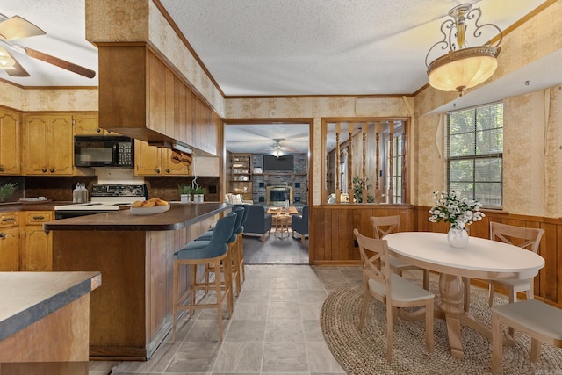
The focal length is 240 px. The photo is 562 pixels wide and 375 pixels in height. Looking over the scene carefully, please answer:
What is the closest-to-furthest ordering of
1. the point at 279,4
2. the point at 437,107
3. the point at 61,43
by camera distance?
the point at 279,4, the point at 61,43, the point at 437,107

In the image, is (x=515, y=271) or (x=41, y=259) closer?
(x=515, y=271)

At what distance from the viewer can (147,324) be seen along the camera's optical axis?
69.7 inches

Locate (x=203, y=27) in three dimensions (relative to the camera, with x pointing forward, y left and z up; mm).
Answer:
(2193, 702, 1443)

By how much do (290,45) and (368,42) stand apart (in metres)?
0.77

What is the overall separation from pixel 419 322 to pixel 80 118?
197 inches

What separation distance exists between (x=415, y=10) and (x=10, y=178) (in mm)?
5476

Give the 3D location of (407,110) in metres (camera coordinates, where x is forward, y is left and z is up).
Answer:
(3.75, -1.94, 1.19)

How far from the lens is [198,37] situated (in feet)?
7.67

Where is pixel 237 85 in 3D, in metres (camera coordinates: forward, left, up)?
(3.43, 0.61, 1.44)

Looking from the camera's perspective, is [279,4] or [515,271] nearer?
[515,271]

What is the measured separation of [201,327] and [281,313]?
2.43 ft

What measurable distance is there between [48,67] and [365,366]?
14.8 feet

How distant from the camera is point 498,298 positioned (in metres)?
2.67

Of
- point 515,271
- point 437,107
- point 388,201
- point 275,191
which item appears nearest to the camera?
point 515,271

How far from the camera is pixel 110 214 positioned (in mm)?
2240

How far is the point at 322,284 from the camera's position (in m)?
3.06

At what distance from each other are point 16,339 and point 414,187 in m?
4.19

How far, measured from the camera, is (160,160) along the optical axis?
3807 mm

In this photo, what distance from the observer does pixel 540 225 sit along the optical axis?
2.54m

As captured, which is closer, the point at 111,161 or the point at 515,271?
the point at 515,271

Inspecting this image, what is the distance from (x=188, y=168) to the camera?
3900mm

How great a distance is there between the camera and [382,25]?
6.98 feet
